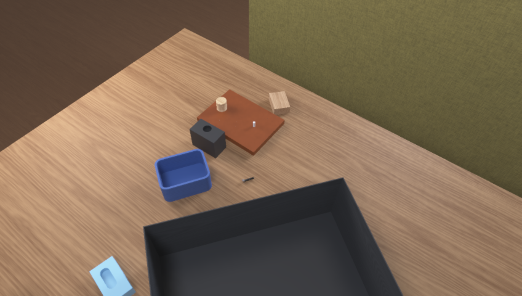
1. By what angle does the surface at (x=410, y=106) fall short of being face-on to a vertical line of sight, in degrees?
~90°
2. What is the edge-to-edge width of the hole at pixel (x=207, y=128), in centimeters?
~1.9 cm
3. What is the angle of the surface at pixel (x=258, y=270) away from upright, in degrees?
~90°
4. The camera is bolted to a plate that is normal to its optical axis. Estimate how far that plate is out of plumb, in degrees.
~52°
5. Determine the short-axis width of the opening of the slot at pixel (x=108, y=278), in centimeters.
~1.6 cm
